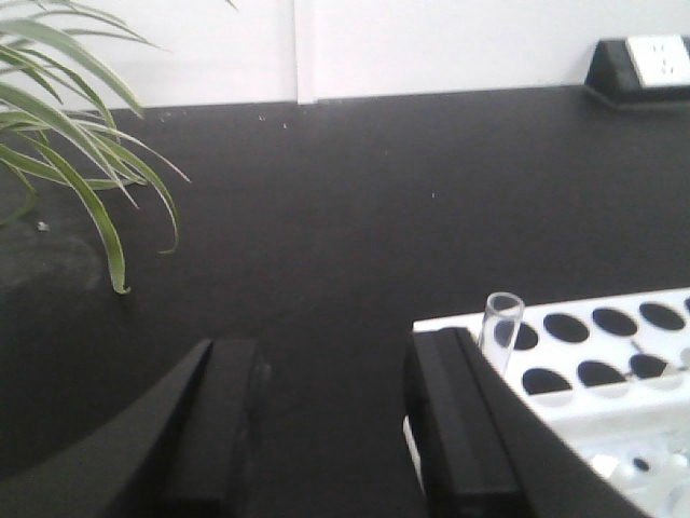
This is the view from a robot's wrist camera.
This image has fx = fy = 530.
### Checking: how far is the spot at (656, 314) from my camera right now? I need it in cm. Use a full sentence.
The spot at (656, 314) lies at roughly 29.9 cm from the camera.

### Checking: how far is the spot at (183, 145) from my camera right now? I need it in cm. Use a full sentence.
The spot at (183, 145) lies at roughly 66.0 cm from the camera.

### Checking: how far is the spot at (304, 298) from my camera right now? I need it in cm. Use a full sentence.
The spot at (304, 298) lies at roughly 44.2 cm from the camera.

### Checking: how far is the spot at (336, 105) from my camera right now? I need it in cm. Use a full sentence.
The spot at (336, 105) lies at roughly 76.2 cm from the camera.

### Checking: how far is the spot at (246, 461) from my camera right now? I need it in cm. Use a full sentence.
The spot at (246, 461) lies at roughly 9.4 cm from the camera.

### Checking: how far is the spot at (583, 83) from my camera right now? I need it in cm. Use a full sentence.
The spot at (583, 83) lies at roughly 82.9 cm from the camera.

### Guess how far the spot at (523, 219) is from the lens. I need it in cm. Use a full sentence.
Looking through the camera, the spot at (523, 219) is about 53.7 cm away.

